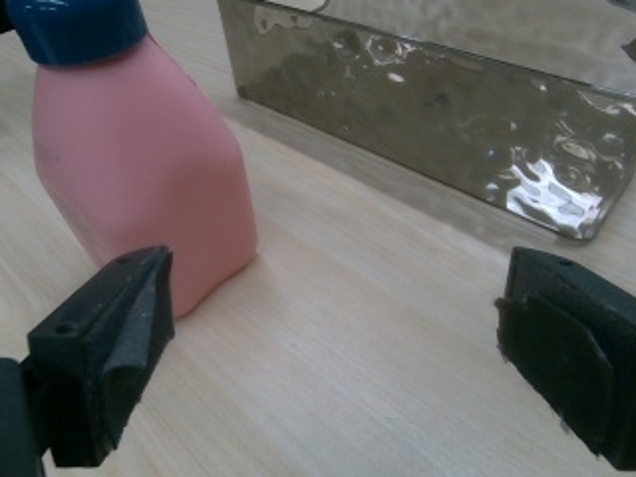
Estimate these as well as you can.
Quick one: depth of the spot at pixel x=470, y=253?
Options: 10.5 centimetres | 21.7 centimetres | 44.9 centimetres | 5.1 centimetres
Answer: 21.7 centimetres
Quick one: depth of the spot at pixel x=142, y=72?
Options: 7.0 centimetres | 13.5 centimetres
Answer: 13.5 centimetres
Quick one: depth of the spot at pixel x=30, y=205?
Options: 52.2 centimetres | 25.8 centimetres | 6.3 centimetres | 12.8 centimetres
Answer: 25.8 centimetres
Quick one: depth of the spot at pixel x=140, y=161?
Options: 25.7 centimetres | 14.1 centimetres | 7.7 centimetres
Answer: 14.1 centimetres
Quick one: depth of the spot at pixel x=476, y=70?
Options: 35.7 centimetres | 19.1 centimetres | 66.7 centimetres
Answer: 19.1 centimetres
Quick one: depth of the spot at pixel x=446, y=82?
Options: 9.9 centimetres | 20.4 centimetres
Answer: 20.4 centimetres
